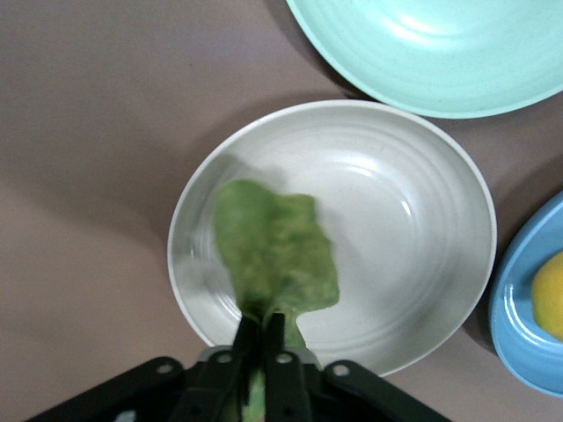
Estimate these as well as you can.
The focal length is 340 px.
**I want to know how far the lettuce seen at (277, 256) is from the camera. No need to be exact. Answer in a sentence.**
I'd estimate 15 cm.

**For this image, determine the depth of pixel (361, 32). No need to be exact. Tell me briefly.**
Estimated at 17 cm.

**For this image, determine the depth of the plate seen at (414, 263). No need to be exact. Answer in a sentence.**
That's 23 cm.

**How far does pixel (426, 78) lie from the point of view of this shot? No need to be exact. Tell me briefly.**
Estimated at 17 cm.

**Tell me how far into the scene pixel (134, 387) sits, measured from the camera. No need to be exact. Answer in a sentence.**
It's about 10 cm away.

